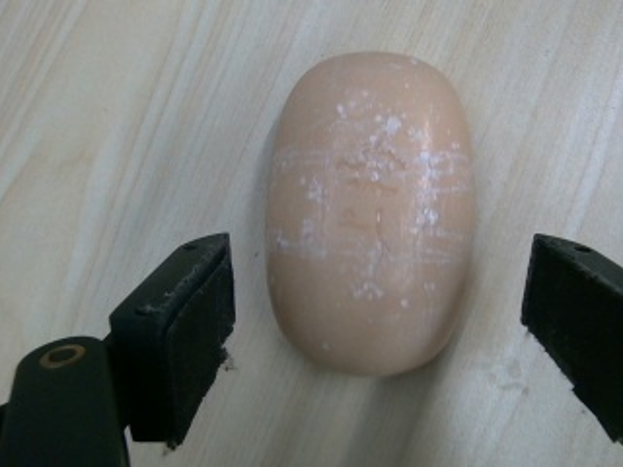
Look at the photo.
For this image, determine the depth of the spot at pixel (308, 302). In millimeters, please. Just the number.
110
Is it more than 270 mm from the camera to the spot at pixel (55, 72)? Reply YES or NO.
NO
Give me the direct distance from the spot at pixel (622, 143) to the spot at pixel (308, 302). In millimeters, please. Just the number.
111
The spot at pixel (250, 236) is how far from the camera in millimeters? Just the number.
140
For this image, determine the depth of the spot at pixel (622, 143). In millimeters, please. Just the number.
126
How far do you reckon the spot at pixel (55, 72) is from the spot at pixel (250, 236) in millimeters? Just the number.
91
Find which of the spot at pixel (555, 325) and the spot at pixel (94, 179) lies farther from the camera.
spot at pixel (94, 179)
